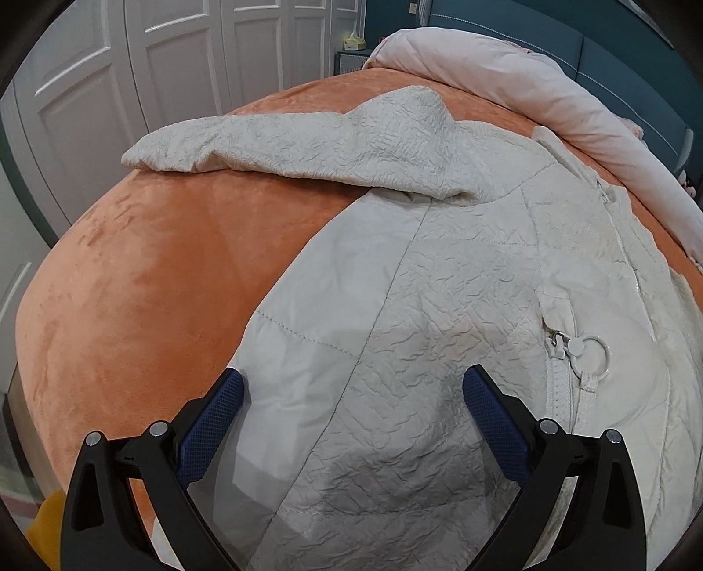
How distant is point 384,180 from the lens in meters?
0.20

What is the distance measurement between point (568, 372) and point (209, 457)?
166 mm

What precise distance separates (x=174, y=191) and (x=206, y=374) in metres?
0.20

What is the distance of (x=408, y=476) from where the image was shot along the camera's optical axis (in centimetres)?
8.5

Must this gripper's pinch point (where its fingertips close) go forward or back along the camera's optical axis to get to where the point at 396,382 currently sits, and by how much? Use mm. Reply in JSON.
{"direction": "back", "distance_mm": 25}

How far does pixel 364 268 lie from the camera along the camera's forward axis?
0.15 metres

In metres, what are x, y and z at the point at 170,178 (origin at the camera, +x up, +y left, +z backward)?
(0.132, 0.205, -0.235)

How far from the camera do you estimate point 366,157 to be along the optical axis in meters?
0.22

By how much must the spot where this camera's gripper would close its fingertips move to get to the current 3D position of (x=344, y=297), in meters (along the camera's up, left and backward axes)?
(0.034, 0.004, -0.003)

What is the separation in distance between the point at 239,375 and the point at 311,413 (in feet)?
0.11

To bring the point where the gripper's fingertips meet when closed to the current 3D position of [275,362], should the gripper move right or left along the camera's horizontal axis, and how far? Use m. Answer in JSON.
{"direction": "left", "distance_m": 0.032}

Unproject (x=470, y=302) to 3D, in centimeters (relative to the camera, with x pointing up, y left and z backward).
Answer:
(-0.4, -6.0, -13.0)

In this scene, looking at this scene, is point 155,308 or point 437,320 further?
point 155,308

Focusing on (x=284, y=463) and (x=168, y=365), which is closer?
(x=284, y=463)

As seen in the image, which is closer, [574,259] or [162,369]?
[162,369]

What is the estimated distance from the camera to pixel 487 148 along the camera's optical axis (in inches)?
10.86

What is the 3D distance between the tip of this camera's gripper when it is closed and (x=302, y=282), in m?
0.05

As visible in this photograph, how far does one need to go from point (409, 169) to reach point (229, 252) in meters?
0.16

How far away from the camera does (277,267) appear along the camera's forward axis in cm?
18.1

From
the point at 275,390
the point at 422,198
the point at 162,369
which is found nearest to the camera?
the point at 275,390

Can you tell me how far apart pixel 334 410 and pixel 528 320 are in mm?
112

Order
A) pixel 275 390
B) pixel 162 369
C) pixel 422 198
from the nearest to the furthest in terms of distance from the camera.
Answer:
pixel 275 390 < pixel 162 369 < pixel 422 198

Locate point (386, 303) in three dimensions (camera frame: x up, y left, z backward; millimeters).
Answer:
(-4, -16, -131)

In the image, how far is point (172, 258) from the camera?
6.96 inches

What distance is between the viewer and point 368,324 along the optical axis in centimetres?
12.3

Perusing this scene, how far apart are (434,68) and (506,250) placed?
0.82 metres

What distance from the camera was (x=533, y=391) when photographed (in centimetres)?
10.0
